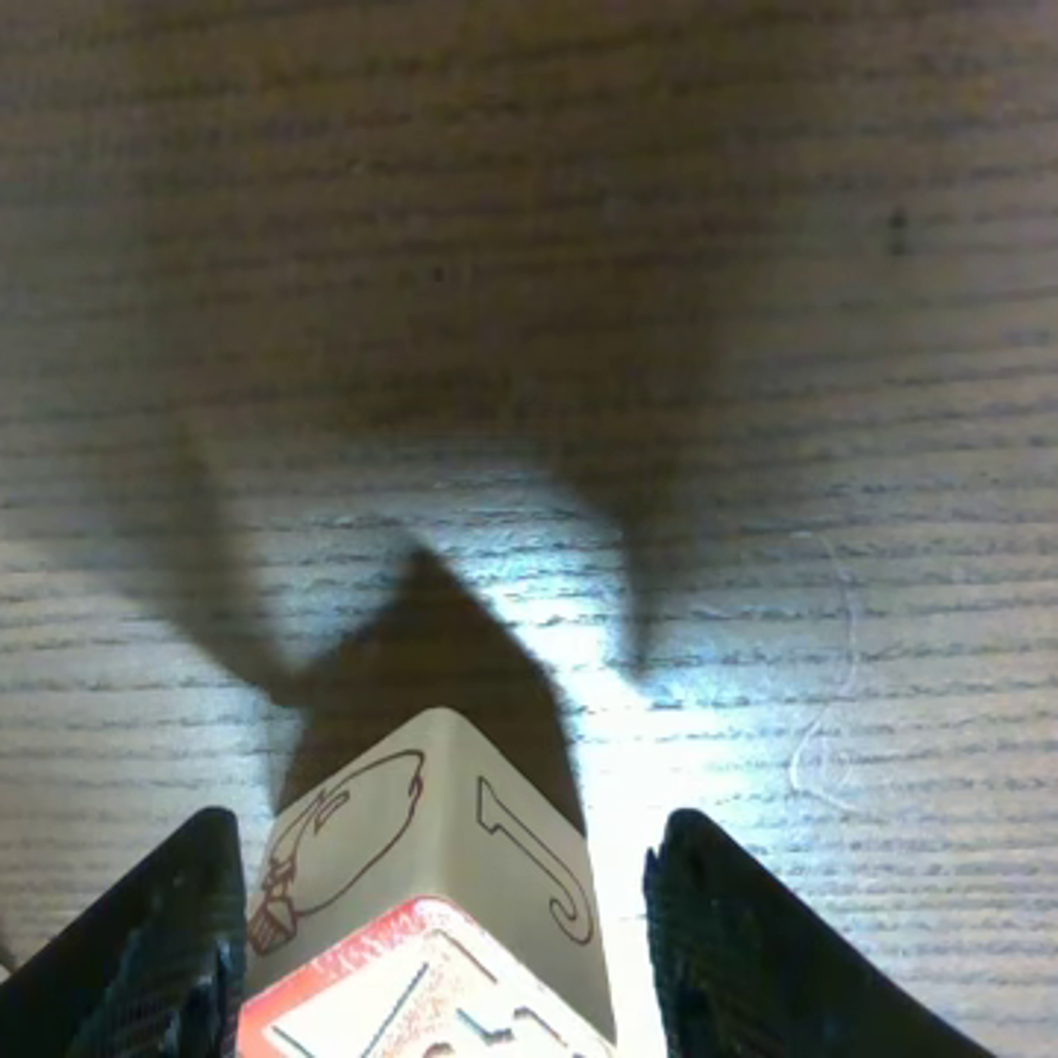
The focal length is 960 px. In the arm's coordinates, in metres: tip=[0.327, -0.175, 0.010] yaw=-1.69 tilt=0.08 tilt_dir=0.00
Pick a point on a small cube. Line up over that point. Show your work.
Small cube: pixel (418, 824)
Where the gripper would land: (429, 867)
Offset right in the picture ≈ -0.002 m
Offset up in the picture ≈ 0.006 m
Picture right, in the arm's axes = (cos(yaw), sin(yaw)) = (cos(-1.69), sin(-1.69)) = (-0.119, -0.993)
Picture up, in the arm's axes = (-sin(yaw), cos(yaw)) = (0.993, -0.119)
Move = offset right * picture right + offset up * picture up = -0.002 * (-0.119, -0.993) + 0.006 * (0.993, -0.119) = (0.006, 0.001) m
New position = tip + move = (0.327, -0.175) + (0.006, 0.001) = (0.333, -0.174) m
Distance to move = sqrt(0.006^2 + 0.001^2) = 0.006 m
Lined up before moving (within 0.02 m)? 0.006 < 0.02, so yes
